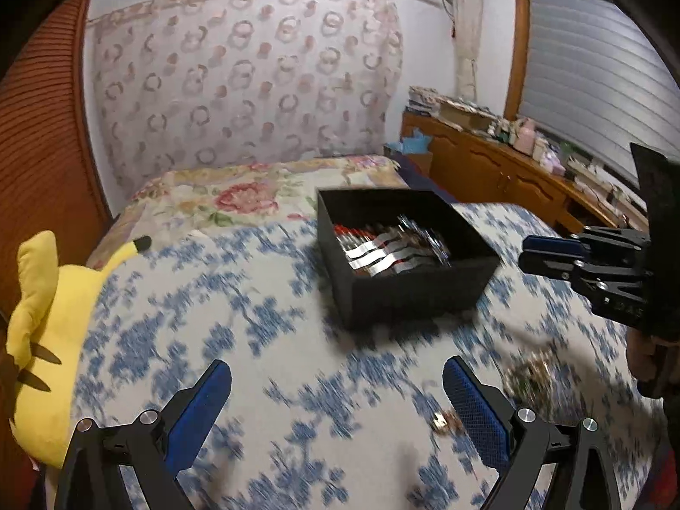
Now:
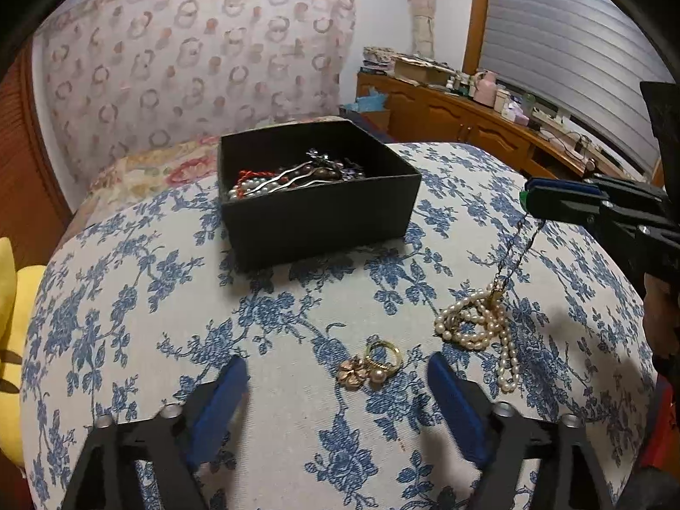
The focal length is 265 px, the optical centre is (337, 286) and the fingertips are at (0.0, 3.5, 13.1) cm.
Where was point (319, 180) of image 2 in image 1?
[415, 251]
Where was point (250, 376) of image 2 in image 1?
[363, 424]
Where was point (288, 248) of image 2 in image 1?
[388, 312]
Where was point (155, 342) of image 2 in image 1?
[261, 388]
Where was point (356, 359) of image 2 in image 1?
[445, 410]
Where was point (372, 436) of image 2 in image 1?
[456, 471]
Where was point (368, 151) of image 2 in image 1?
[451, 225]
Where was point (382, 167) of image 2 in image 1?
[464, 242]
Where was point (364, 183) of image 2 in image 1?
[462, 267]
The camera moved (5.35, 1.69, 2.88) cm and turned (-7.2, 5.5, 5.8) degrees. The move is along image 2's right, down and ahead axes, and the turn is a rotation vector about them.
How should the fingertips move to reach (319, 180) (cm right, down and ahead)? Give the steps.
Match in image 1: (415, 251)
Lens distortion: small
With the camera's turn undone = (415, 251) rotated by (7.2, -5.5, -5.8) degrees = (384, 211)
Disparity in x = 384 - 319 = 65 px
Pixels from centre = 384 - 337 = 47 px
Depth = (focal length * move right - pixels from centre * move ahead) / disparity = (265 * 5.35 - 47 * 2.88) / 65 = (1417.75 - 135.36) / 65 = 1282.39 / 65 = 19.7 cm
Right of the camera: about -1.4 cm
Down from the camera: about -8.3 cm
From the fingertips = (right, down, depth) - fingertips = (-1.4, -8.3, 19.7) - (0.0, 3.5, 13.1) = (-1.4, -11.8, 6.6) cm
Between the fingers? no
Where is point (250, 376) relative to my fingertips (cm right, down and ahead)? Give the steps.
Match in image 1: (363, 424)
Lens distortion: too large to triangulate
Estimated depth: about 12.7 cm
Right of the camera: about -4.5 cm
Down from the camera: about 4.7 cm
From the fingertips = (right, down, depth) - fingertips = (-4.5, 4.7, 12.7) - (0.0, 3.5, 13.1) = (-4.5, 1.2, -0.4) cm
Between the fingers? maybe
